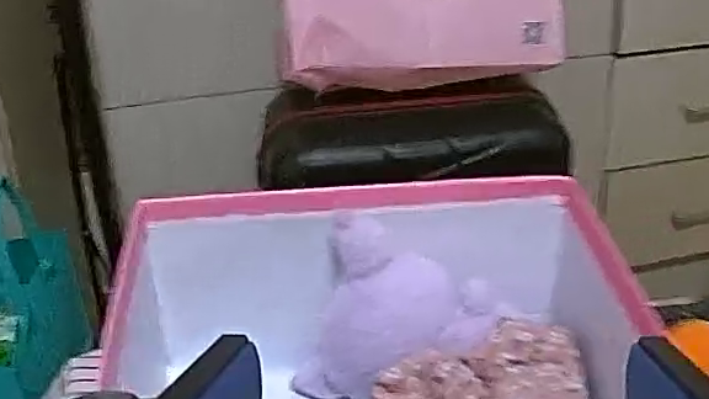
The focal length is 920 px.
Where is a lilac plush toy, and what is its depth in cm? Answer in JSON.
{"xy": [398, 304], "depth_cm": 40.9}
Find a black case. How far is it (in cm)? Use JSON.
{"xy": [486, 127], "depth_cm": 103.4}
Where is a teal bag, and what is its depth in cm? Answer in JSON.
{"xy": [36, 265], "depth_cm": 108.2}
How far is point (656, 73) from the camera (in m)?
1.310
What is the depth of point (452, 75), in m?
1.051
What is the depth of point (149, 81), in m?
1.119
